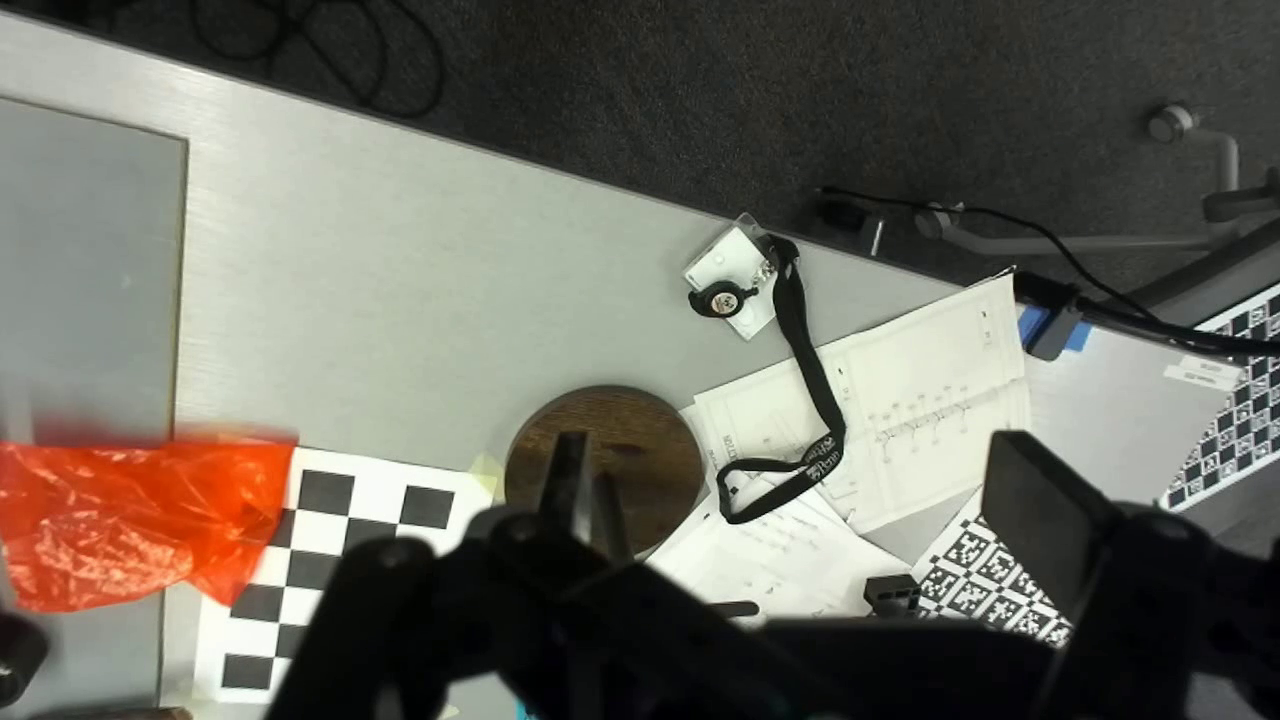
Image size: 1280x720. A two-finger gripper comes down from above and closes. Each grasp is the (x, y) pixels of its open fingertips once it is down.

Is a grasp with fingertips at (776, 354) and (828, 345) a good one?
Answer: Yes

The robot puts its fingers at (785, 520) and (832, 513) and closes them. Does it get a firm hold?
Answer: No

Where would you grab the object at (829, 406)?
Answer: [[787, 375], [835, 365]]

